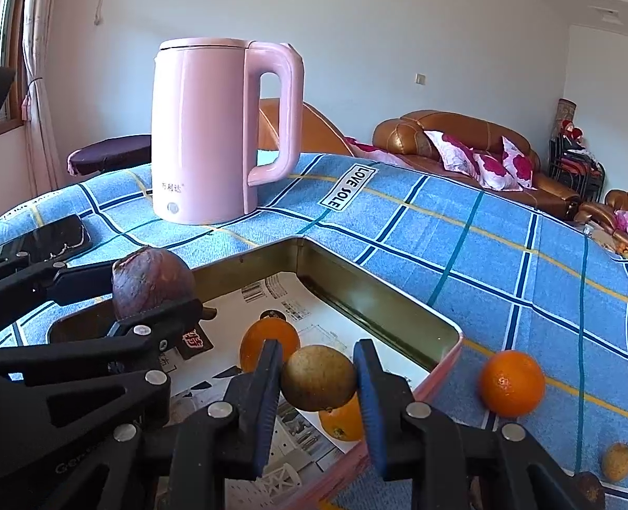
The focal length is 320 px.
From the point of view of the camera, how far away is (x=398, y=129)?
7.345 feet

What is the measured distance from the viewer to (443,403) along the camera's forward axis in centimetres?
17.4

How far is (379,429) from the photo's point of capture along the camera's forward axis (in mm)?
70

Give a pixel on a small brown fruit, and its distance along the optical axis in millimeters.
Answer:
(320, 377), 100 millimeters

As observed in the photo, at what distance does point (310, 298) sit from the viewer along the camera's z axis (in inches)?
9.93

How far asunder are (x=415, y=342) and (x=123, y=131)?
227.9 centimetres

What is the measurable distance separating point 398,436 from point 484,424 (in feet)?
0.452

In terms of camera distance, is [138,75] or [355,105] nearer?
[138,75]

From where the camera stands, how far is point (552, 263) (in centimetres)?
28.0

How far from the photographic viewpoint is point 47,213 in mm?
300

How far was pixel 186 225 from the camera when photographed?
349mm

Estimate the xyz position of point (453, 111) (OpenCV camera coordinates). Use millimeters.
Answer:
(1288, -1345, 2572)

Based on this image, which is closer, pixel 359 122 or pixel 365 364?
pixel 365 364

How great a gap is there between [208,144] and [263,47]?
122 mm

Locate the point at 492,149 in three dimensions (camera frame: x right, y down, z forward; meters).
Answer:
(1.616, -0.972, 2.483)

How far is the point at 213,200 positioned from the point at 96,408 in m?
0.305

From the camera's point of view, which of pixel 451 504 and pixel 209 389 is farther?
pixel 209 389

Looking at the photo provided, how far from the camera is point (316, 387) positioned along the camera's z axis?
0.099 metres
